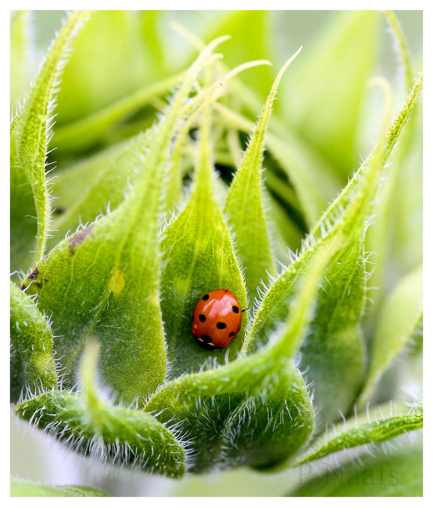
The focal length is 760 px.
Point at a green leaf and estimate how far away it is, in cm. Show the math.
Position in the image: (115, 277)
Opposite edges: (70, 386), (214, 41)
Span in pixels = sqrt((214 - 70)^2 + (386 - 41)^2) = 374 px
True span: about 3.8 cm
Distance = focal length * true span / span in pixels = 760 * 3.8 / 374 = 7.7 cm
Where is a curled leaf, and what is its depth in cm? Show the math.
Position in the image: (30, 346)
Opposite edges: (16, 285), (36, 388)
Span in pixels = sqrt((36 - 16)^2 + (388 - 285)^2) = 105 px
True span: about 1.1 cm
Distance = focal length * true span / span in pixels = 760 * 1.1 / 105 = 8.0 cm
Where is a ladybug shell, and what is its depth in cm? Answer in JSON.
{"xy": [216, 319], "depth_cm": 7.8}
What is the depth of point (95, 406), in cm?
6.7
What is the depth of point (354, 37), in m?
0.11
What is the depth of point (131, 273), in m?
0.07
